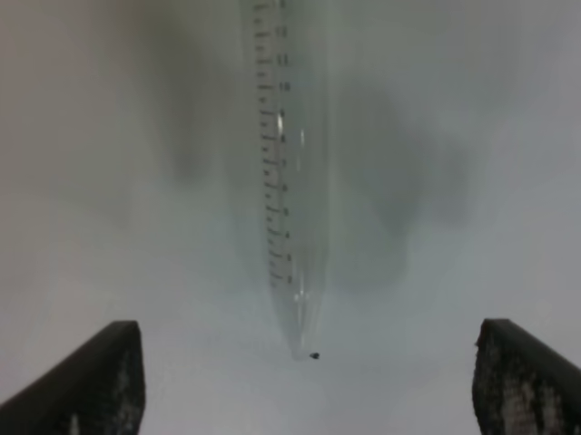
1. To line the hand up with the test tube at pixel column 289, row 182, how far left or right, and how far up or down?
left: 0.2 centimeters / up: 2.1 centimeters
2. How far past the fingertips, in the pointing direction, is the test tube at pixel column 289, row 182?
about 5.6 centimeters
